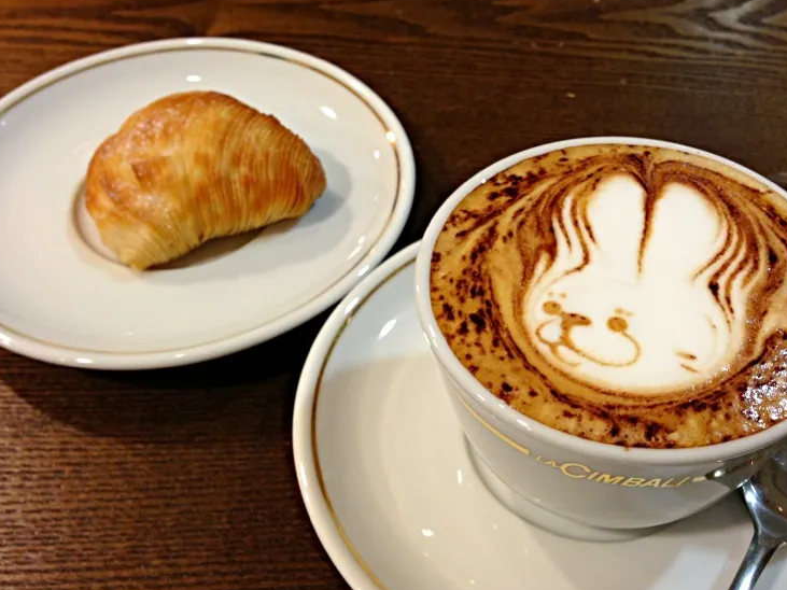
Operator: Please estimate the real-world length of the sfogliatella pastry @ (196,178), taking its longest visible dimension. Round it.
Robot: 3 inches
Operator: When you look at this picture and think about how far things are from the camera, which would you say is nearer, the cup rim @ (592,446) or the sfogliatella pastry @ (196,178)?
Robot: The cup rim
